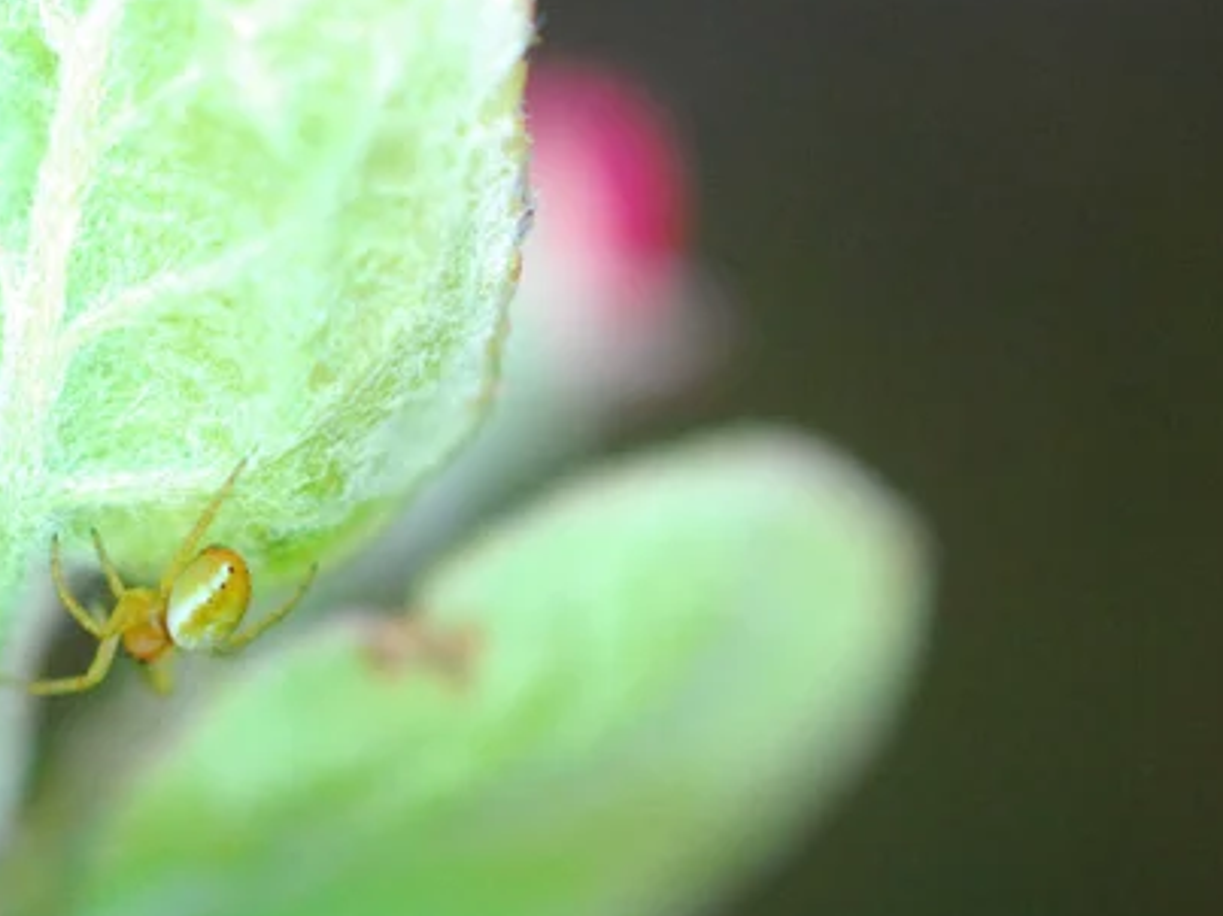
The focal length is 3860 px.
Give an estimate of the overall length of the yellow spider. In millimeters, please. 12
